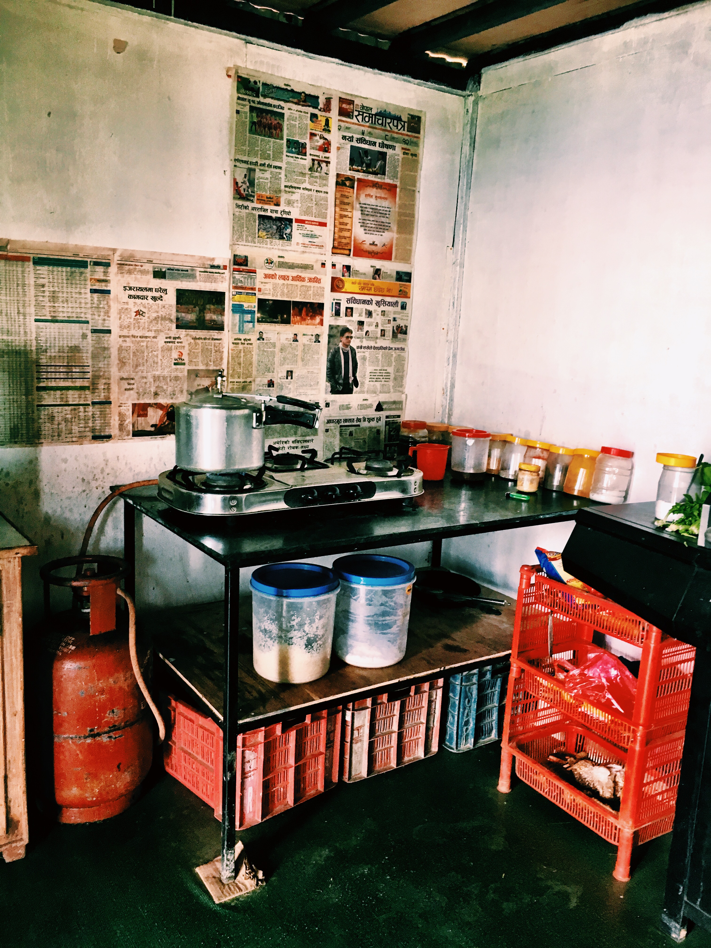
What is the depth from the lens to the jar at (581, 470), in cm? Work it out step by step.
Edge pixels: (587, 449), (576, 495)
True size parallel to the image plane ≈ 14.7 cm
Size in the image = sqrt((587 - 576)^2 + (495 - 449)^2) = 47 px
Focal length ≈ 790 px
Distance = focal length * true size / size in the image = 790 * 14.7 / 47 = 247.1 cm
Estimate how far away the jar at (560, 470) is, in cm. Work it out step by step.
Edge pixels: (562, 446), (552, 490)
True size parallel to the image plane ≈ 14.2 cm
Size in the image = sqrt((562 - 552)^2 + (490 - 446)^2) = 45 px
Distance = focal length * true size / size in the image = 790 * 14.2 / 45 = 249.3 cm
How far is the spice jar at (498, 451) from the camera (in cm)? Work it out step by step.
Edge pixels: (501, 434), (489, 473)
True size parallel to the image plane ≈ 14.4 cm
Size in the image = sqrt((501 - 489)^2 + (473 - 434)^2) = 41 px
Distance = focal length * true size / size in the image = 790 * 14.4 / 41 = 277.5 cm
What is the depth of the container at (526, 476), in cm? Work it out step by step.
Edge pixels: (528, 463), (528, 493)
True size parallel to the image plane ≈ 9.2 cm
Size in the image = 493 - 463 = 30 px
Distance = focal length * true size / size in the image = 790 * 9.2 / 30 = 242.3 cm
